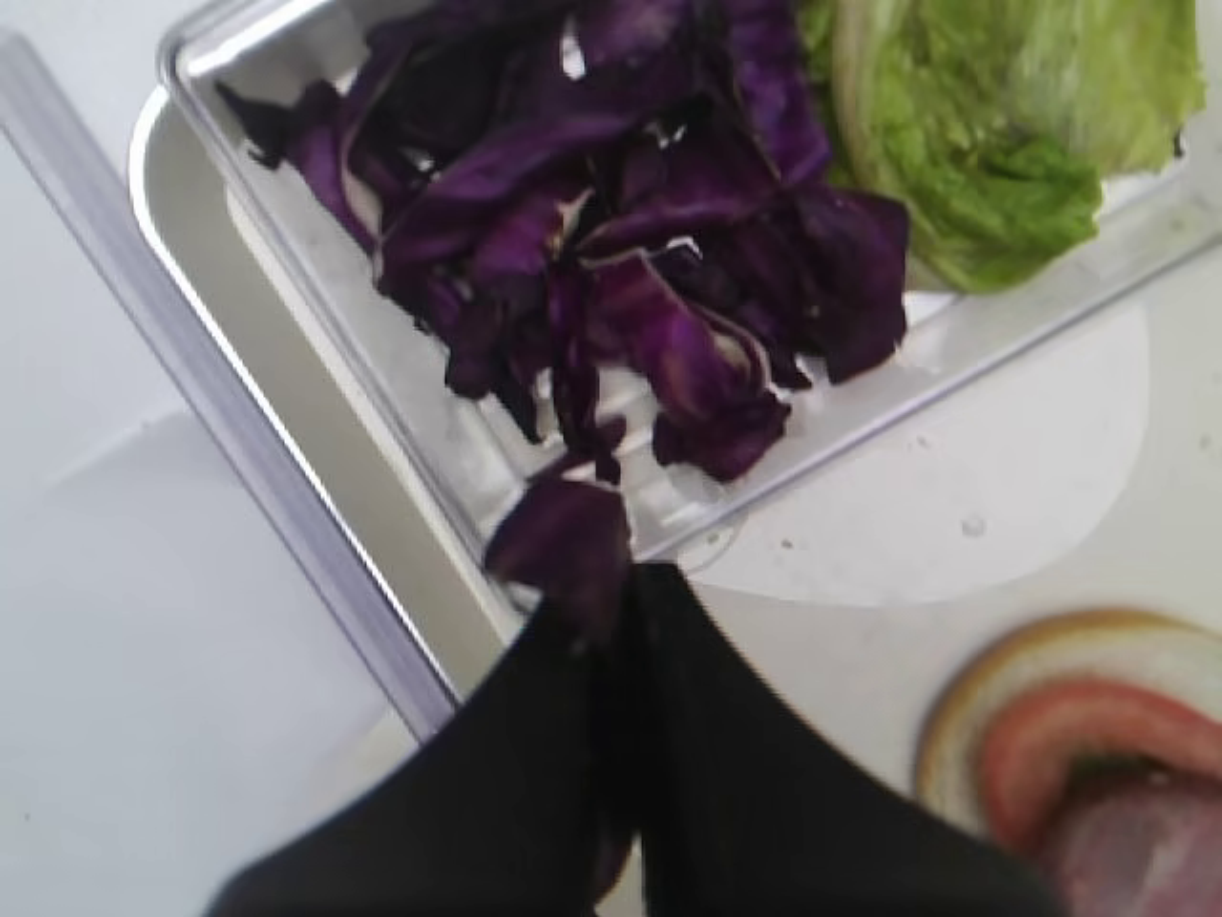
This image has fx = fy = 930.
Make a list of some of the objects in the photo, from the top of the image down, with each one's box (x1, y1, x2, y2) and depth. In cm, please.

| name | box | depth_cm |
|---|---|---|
| clear plastic container | [160, 0, 1222, 560] | 22.8 |
| green lettuce | [800, 0, 1205, 292] | 20.5 |

